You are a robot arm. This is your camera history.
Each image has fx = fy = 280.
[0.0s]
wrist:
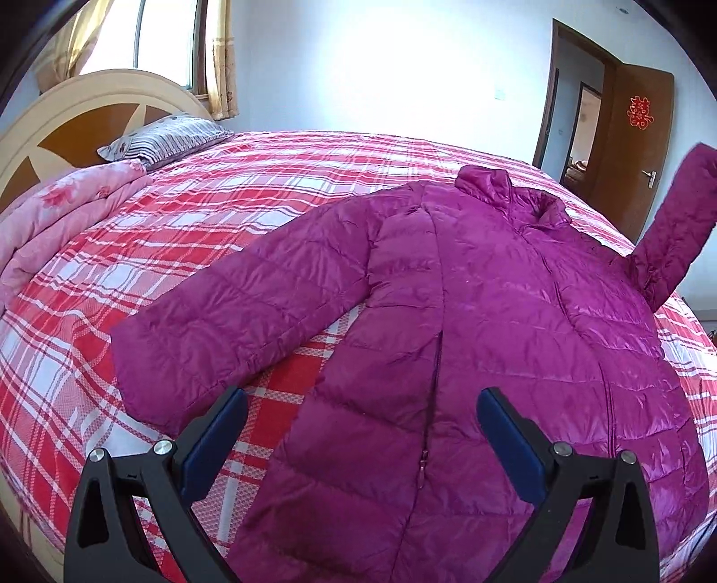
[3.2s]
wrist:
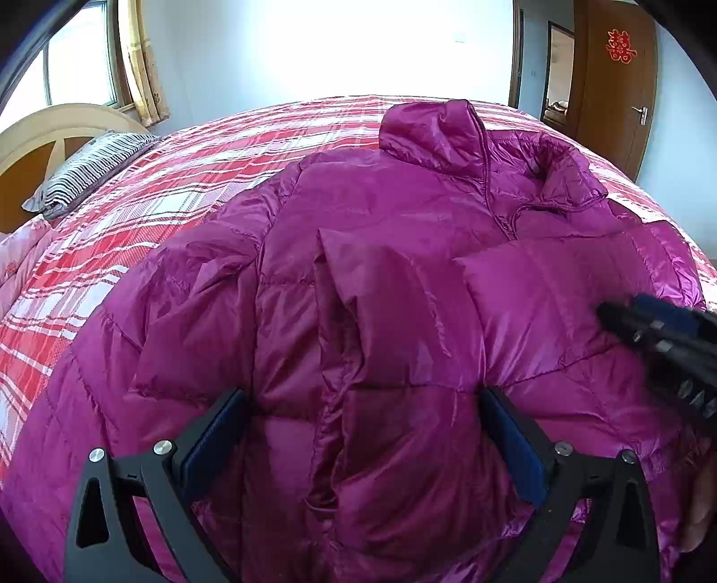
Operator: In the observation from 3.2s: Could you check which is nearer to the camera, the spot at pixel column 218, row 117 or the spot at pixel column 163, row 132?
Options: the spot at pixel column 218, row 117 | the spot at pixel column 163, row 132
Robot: the spot at pixel column 163, row 132
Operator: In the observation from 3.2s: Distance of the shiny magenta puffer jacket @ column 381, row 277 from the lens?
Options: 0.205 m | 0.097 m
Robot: 0.097 m
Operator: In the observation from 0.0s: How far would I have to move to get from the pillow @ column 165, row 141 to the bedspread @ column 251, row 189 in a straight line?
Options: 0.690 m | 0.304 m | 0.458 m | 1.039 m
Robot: 0.690 m
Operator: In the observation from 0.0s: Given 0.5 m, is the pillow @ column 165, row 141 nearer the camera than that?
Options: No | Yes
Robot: No
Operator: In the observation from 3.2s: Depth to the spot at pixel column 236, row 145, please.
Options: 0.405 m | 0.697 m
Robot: 0.405 m
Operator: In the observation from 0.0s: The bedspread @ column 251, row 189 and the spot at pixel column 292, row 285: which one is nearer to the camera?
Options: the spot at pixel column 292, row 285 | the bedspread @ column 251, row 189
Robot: the spot at pixel column 292, row 285
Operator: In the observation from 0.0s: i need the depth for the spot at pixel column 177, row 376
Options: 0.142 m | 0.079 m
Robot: 0.142 m
